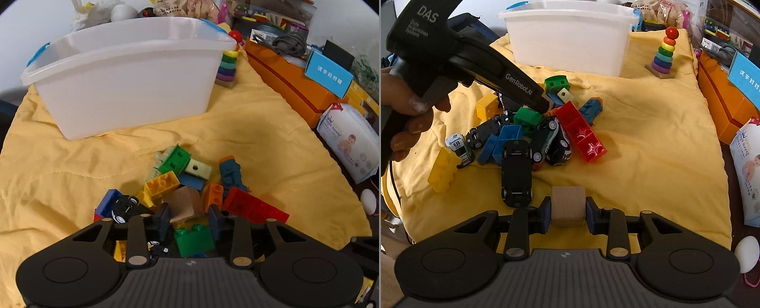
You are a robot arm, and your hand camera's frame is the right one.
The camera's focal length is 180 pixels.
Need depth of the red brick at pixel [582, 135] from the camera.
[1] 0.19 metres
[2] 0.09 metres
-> [1] 0.19 metres
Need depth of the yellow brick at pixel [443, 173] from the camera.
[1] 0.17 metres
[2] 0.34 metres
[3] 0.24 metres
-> [1] 0.17 metres
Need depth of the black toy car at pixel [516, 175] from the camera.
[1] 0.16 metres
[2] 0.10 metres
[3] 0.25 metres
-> [1] 0.16 metres
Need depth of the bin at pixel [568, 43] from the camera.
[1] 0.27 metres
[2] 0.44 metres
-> [1] 0.27 metres
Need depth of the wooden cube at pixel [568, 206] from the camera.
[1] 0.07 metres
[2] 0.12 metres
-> [2] 0.12 metres
